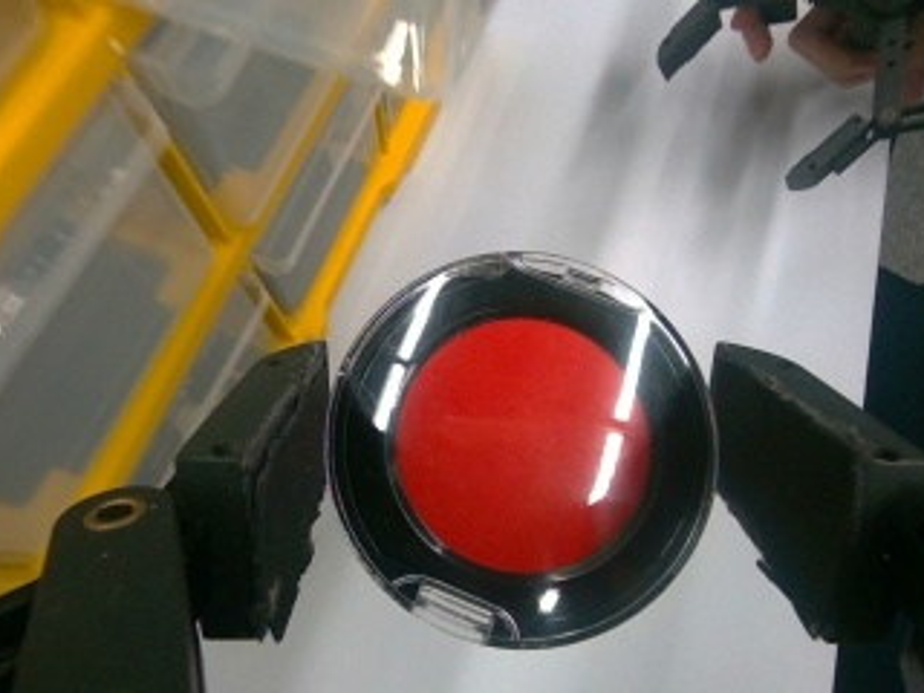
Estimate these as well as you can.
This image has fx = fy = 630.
How wide does the hand have to open to take the round compact?
roughly 0.052 meters
How far from the camera would you say the round compact is?
0.085 meters, roughly.
